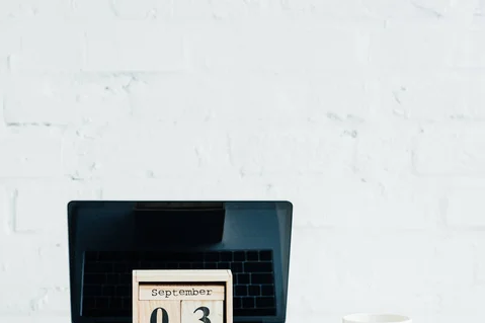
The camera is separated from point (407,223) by 1.8 m.
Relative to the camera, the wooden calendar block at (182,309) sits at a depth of 1.4 m.
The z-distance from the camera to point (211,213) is 1.5 m.
